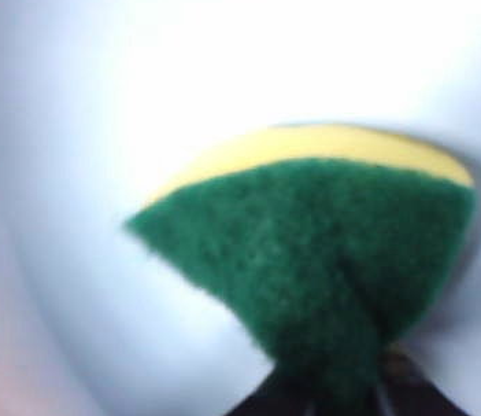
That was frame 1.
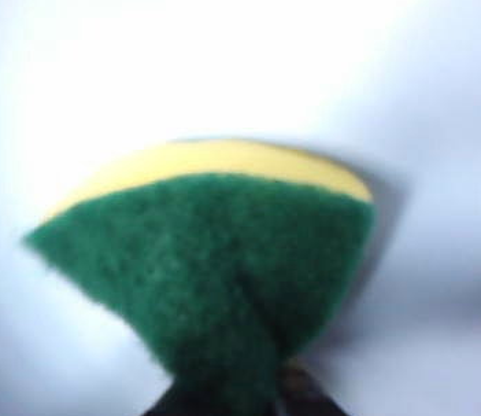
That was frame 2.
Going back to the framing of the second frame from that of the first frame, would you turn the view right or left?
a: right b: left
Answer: a
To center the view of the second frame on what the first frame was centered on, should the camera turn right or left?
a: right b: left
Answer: b
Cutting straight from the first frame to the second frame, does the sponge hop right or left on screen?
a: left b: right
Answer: a
